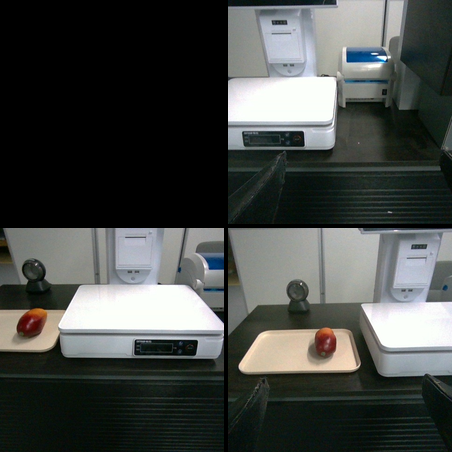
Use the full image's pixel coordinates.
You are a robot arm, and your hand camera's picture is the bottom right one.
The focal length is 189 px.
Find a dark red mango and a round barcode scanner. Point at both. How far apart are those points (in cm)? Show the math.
Dark red mango: pixel (326, 341), depth ~ 48.7 cm
Round barcode scanner: pixel (298, 296), depth ~ 78.8 cm
Offset across the image ~ 22.8 cm
Depth offset = 78.8 - 48.7 = 30.1 cm
Straight-line distance = sqrt(offset across the image**2 + depth offset**2) = sqrt(22.8**2 + 30.1**2) = 37.8 cm
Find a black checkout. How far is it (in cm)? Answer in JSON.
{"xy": [314, 389], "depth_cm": 41.1}
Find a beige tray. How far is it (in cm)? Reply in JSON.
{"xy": [281, 351], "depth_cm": 54.2}
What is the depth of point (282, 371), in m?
0.452
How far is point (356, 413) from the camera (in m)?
0.414
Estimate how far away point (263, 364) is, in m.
0.488
